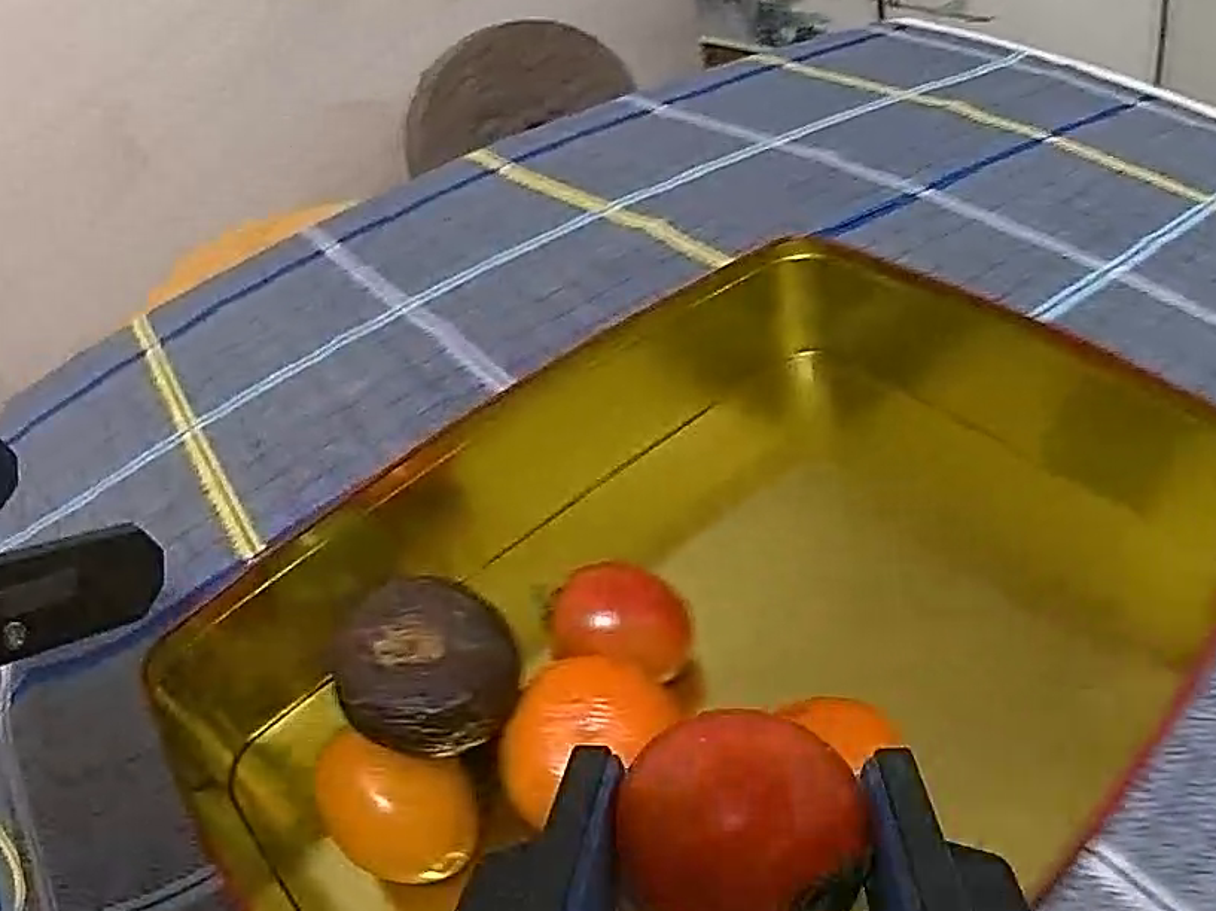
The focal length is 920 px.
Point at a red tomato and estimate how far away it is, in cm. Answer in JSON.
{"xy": [624, 612], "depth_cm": 20.9}
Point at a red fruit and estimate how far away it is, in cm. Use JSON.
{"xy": [740, 828], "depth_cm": 9.8}
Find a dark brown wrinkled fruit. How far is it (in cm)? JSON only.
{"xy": [426, 660], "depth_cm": 17.4}
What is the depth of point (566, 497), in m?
0.27
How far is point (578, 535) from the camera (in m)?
0.26
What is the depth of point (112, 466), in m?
0.32
